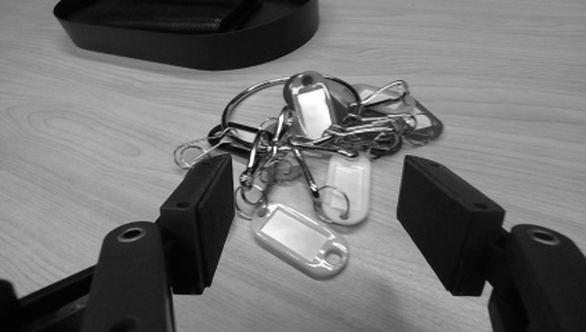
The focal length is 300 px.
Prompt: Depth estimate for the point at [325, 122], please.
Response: 168 millimeters

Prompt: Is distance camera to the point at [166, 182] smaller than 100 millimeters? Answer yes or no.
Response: no

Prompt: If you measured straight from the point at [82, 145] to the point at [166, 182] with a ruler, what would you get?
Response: 80 millimeters

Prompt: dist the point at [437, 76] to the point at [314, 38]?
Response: 111 millimeters

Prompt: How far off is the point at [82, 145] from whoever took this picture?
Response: 200 millimeters

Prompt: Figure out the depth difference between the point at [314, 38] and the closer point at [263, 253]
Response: 130 millimeters

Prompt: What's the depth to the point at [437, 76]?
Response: 205 millimeters

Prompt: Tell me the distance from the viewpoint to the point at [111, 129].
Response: 208 millimeters

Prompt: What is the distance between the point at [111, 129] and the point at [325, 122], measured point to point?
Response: 150 millimeters

